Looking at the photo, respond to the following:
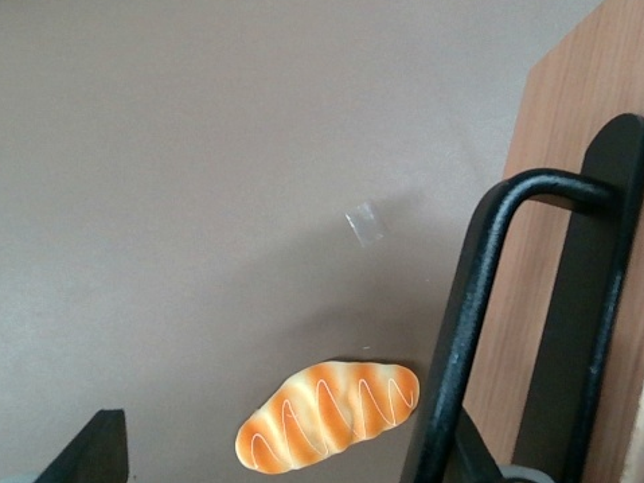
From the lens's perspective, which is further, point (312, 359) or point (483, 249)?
point (312, 359)

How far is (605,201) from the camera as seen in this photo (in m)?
0.146

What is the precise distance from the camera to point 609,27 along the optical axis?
0.185 m

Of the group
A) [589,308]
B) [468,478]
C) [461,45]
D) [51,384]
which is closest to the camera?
[468,478]

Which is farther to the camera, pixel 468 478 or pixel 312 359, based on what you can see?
pixel 312 359

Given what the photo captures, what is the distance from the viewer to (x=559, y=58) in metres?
0.221

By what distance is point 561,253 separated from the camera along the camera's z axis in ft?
0.530

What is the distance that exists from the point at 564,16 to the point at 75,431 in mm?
500

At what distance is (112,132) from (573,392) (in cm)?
37.3

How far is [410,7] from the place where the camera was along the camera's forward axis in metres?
0.417

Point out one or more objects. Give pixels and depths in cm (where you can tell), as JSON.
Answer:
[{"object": "small clear scrap", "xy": [362, 224]}, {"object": "handle", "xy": [479, 324], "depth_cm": 13.0}, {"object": "striped orange bread roll", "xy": [326, 416], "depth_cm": 36.6}]

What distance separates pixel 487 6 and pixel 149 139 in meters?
0.292

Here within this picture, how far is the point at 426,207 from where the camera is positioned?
404mm

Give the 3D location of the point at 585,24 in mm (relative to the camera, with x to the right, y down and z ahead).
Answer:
(105, -86, 205)

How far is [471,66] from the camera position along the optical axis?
0.414 metres

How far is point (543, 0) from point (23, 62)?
423 mm

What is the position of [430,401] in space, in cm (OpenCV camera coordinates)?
(2.7, 3.9, 13.0)

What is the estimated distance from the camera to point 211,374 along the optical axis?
1.284 feet
